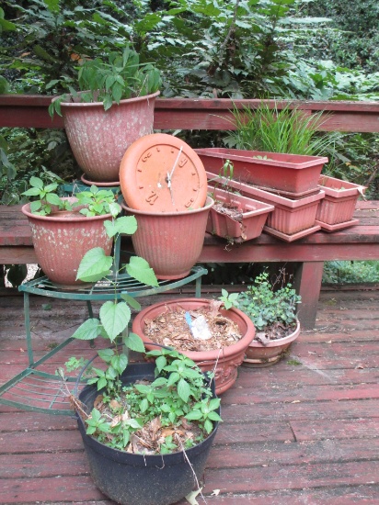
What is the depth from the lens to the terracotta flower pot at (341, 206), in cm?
234.4
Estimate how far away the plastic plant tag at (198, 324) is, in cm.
197.2
